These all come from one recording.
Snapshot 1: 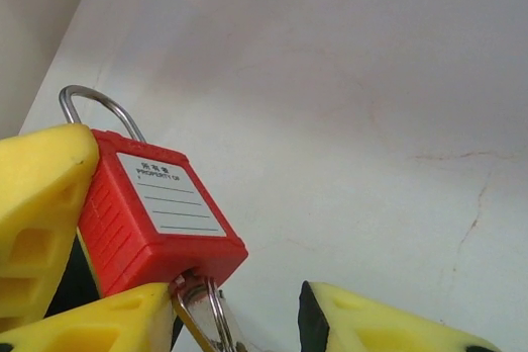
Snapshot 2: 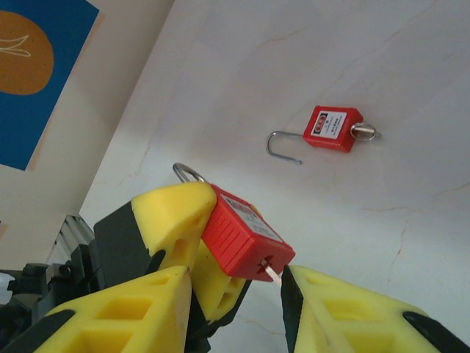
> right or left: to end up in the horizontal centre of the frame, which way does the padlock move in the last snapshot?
left
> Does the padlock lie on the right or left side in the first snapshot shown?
left
